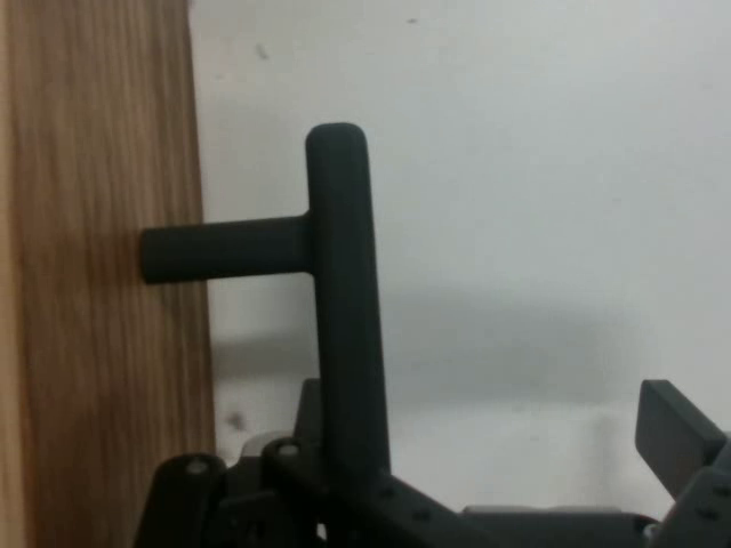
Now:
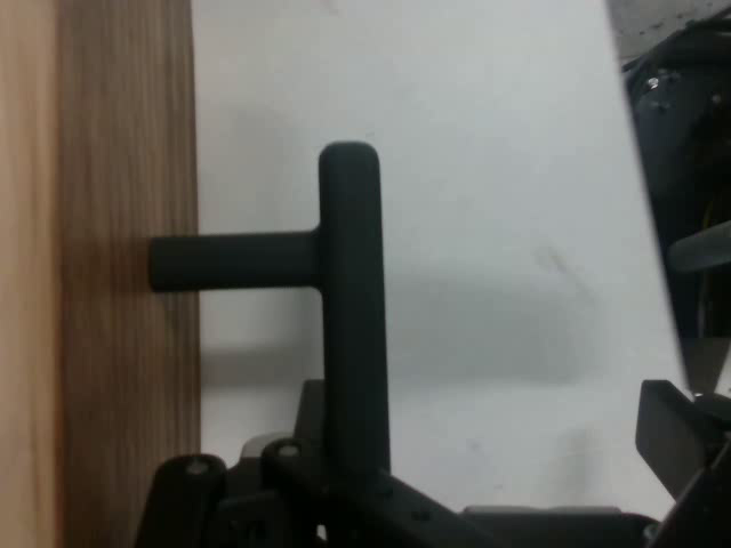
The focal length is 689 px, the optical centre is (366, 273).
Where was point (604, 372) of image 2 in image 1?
out of view
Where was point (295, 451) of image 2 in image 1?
on the gripper
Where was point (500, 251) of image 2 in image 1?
out of view
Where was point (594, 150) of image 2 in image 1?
out of view
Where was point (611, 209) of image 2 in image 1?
out of view
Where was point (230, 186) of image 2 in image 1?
[601, 125]
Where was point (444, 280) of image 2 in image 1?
out of view
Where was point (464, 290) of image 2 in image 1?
out of view
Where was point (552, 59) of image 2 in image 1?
out of view
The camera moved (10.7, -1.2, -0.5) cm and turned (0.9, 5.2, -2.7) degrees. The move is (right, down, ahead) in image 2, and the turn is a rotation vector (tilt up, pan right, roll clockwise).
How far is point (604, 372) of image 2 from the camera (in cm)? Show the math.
Match in image 1: out of view, so can't triangulate
Estimated depth ~ 24.2 cm
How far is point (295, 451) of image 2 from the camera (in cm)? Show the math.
Match in image 1: it moves with the camera, so can't triangulate
Estimated depth ~ 13.1 cm
